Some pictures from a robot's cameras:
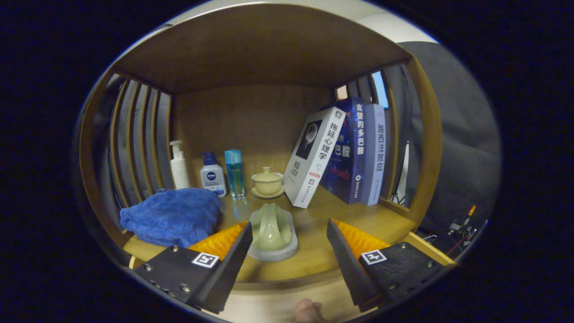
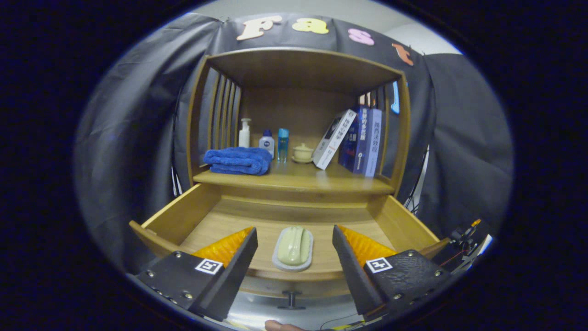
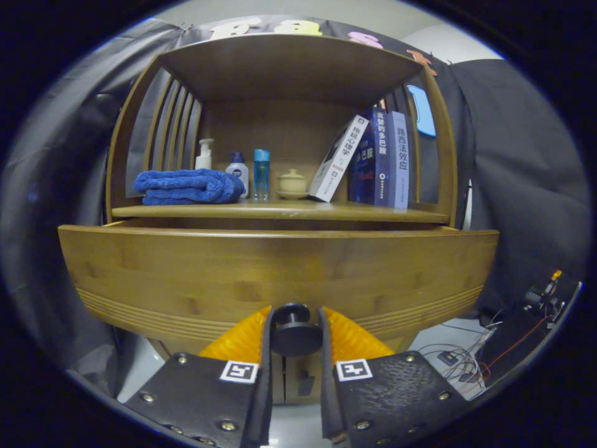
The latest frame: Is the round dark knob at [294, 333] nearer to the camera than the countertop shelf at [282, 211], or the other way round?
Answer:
The round dark knob
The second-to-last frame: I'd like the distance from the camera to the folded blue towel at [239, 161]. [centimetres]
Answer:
35.5 centimetres
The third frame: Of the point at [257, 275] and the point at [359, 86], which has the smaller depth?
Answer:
The point at [257, 275]
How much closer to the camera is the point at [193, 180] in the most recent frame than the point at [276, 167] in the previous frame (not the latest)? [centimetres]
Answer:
22.5 centimetres
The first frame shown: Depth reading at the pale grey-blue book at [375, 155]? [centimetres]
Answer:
25.6 centimetres
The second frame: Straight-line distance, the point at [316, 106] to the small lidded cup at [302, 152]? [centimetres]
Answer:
26.3 centimetres
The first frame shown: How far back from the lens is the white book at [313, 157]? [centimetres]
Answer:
28.1 centimetres
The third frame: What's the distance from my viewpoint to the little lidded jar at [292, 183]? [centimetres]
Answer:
47.0 centimetres
